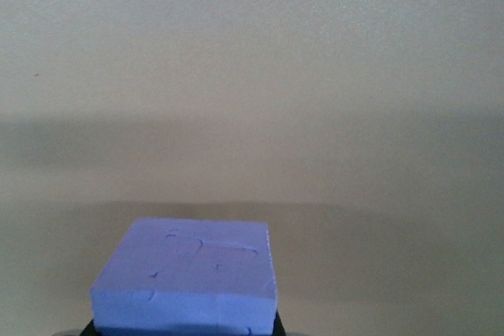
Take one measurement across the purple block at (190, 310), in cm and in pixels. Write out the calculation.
True size ~ 6.1 cm
Endpoints: (94, 312), (275, 310)
Apparent size = sqrt((275 - 94)**2 + (312 - 310)**2) = 181 px
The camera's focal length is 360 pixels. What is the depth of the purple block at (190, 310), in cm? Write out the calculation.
Distance from the camera = focal length * true size / apparent size = 360 * 6.1 / 181 = 12.1 cm
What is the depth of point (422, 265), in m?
0.228
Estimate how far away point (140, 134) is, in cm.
20.8
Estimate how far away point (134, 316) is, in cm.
11.8
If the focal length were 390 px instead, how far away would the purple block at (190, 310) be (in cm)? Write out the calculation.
Distance from the camera = focal length * true size / apparent size = 390 * 6.1 / 181 = 13.1 cm
